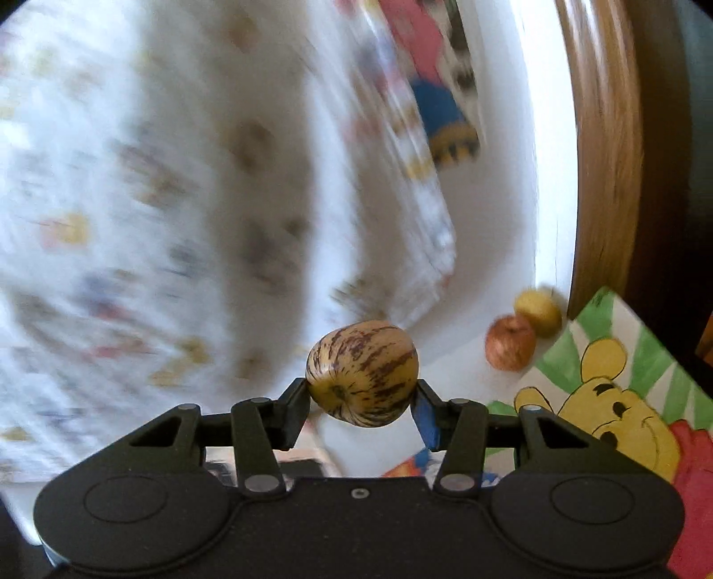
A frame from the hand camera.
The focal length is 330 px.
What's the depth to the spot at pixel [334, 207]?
0.254 meters.

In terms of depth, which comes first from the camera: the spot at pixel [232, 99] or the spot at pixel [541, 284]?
The spot at pixel [232, 99].

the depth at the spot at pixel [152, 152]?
0.172 meters.

